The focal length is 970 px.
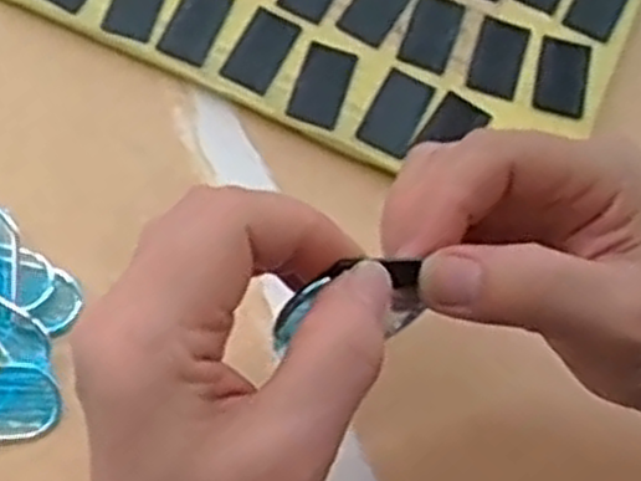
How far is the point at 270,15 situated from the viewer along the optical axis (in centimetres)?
47.0

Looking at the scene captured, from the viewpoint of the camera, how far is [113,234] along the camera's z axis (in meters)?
0.425

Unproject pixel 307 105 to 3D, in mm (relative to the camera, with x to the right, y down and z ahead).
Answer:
(-8, -61, 452)

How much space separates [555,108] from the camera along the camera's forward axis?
0.478 meters

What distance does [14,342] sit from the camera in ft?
1.224

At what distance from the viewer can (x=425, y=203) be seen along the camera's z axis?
0.992 ft

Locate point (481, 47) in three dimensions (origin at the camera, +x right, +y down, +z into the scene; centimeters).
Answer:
(7.2, -8.9, 48.4)

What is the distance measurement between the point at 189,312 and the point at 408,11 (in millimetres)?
290

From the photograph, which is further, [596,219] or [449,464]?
[449,464]

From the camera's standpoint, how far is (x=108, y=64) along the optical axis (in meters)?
0.448

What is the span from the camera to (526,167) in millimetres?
299

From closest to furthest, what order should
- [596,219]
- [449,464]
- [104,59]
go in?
[596,219], [449,464], [104,59]

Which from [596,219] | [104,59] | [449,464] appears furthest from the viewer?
[104,59]

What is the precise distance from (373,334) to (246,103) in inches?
8.64

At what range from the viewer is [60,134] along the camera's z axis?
43.5 cm

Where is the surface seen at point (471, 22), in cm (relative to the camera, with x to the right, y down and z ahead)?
(6.9, -10.2, 49.3)

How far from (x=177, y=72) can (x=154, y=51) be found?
14 mm

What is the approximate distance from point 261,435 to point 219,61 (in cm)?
25.6

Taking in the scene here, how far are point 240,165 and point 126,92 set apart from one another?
0.064 meters

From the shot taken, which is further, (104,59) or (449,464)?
(104,59)

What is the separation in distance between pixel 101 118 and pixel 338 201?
0.114 metres

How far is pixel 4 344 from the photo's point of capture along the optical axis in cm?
37.2
